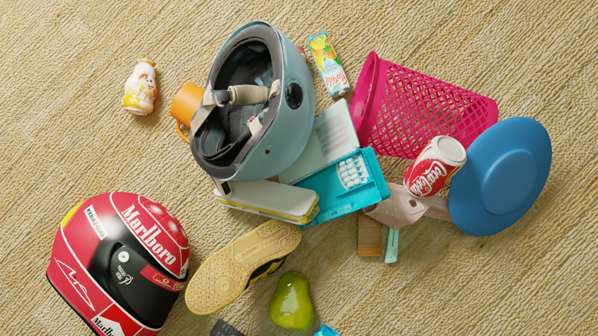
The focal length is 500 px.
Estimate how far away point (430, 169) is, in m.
0.789
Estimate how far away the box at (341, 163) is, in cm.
87.8
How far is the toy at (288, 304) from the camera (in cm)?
93.7
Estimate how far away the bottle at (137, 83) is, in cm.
98.8
